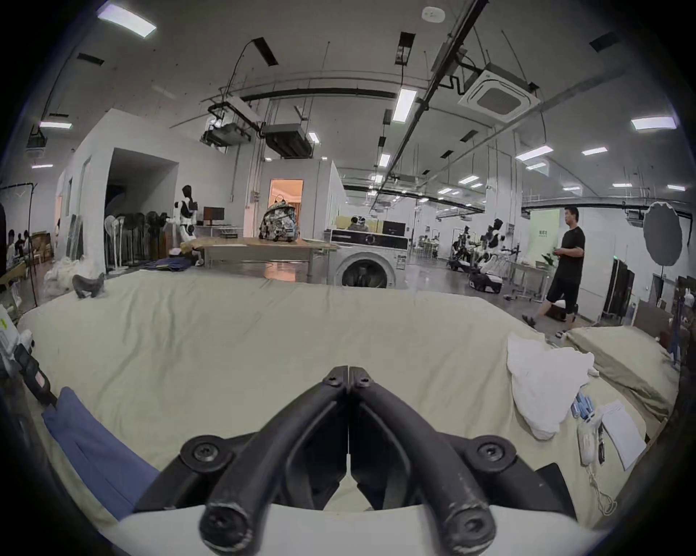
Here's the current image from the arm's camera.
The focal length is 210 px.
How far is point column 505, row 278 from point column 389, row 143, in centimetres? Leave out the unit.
692.4
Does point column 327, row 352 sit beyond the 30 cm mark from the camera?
yes
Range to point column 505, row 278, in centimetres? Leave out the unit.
482.6
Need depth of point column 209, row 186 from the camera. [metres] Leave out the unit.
4.596
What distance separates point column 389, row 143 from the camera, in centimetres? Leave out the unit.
748.0
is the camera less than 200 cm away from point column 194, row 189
no
